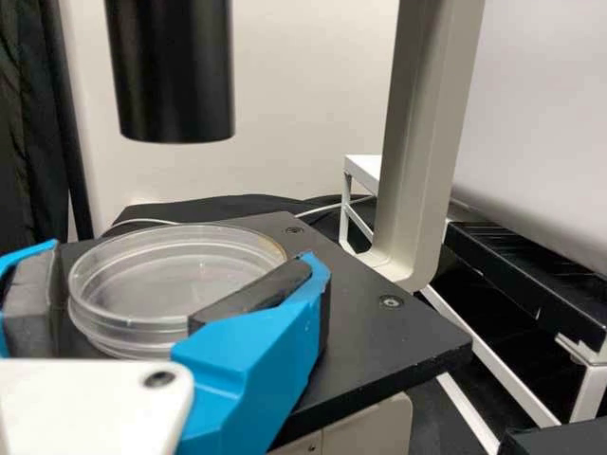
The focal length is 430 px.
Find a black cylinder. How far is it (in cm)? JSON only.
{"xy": [169, 45], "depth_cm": 13.8}
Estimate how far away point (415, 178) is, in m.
0.236
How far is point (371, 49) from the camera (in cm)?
80.1
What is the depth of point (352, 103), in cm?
82.8
